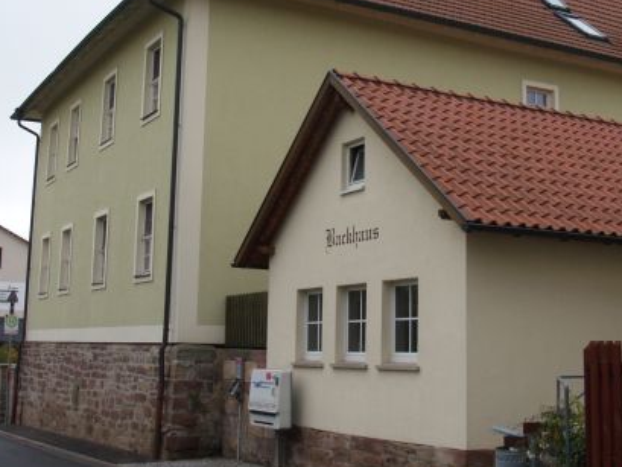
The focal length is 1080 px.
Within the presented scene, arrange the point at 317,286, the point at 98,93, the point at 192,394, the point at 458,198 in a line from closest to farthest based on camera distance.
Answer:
the point at 458,198 < the point at 317,286 < the point at 192,394 < the point at 98,93

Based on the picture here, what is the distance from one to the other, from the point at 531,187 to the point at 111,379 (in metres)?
10.7

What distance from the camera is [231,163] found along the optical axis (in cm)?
1892

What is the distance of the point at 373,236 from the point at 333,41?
24.0 ft

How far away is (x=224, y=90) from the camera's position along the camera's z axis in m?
19.0

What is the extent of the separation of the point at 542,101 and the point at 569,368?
1106cm

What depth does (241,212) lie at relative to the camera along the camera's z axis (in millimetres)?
18939

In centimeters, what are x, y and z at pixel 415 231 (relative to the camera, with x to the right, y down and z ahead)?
(128, -2, 1306)

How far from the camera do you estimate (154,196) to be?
64.6 ft

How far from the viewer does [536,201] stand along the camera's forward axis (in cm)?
1281

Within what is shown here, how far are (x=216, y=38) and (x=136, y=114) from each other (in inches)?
126

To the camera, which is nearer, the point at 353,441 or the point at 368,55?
the point at 353,441

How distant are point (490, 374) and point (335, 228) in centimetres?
353

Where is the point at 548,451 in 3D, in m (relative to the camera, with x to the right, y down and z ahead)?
(2.12, 1.94, 9.66)

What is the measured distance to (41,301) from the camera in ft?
90.9

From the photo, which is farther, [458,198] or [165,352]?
[165,352]

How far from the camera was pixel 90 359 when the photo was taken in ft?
73.9

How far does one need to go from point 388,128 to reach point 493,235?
200 centimetres

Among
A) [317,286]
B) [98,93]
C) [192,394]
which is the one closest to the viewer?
[317,286]

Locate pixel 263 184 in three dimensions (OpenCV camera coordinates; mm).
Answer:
(-842, -875, 19253)

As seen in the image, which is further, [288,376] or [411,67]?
[411,67]

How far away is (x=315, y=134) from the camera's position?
1521 cm

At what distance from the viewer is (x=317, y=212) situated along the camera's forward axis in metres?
15.3
